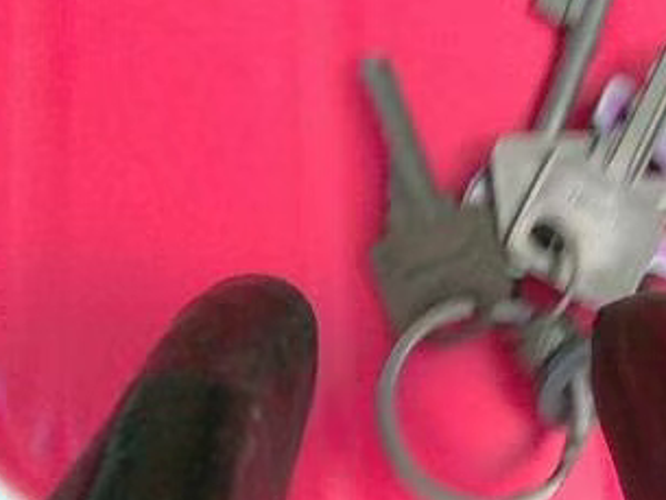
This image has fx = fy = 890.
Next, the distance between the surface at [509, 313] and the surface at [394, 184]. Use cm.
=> about 2.9 cm
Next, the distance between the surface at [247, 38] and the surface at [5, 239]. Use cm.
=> about 5.2 cm
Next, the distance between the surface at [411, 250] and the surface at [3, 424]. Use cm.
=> about 6.8 cm
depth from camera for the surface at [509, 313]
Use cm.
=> about 13.5 cm
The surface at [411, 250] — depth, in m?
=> about 0.140 m
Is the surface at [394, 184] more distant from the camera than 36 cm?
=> no
